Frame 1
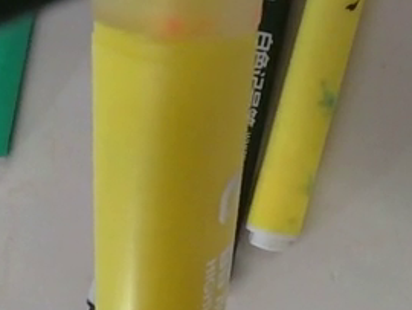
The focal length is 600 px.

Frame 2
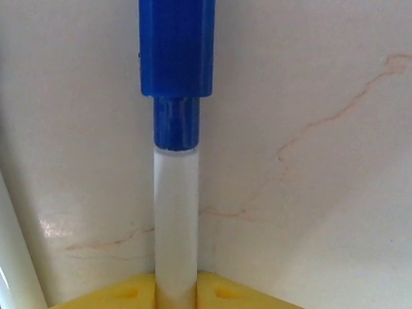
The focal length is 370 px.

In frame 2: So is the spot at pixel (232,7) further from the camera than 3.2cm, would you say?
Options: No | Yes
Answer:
Yes
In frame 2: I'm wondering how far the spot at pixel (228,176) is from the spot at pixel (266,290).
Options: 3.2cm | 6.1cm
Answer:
3.2cm
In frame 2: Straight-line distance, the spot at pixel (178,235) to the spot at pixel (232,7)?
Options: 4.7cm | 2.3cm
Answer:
4.7cm
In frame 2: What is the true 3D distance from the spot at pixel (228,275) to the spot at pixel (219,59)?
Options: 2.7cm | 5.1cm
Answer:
5.1cm
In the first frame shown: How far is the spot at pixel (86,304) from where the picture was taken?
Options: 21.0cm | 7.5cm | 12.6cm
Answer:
21.0cm
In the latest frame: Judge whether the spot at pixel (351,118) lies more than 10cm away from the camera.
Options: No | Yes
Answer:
No
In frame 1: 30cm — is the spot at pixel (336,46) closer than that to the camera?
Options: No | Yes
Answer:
Yes
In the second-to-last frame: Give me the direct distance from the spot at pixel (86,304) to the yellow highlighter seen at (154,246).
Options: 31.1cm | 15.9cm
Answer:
15.9cm
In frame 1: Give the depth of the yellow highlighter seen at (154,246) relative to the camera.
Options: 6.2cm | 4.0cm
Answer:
6.2cm
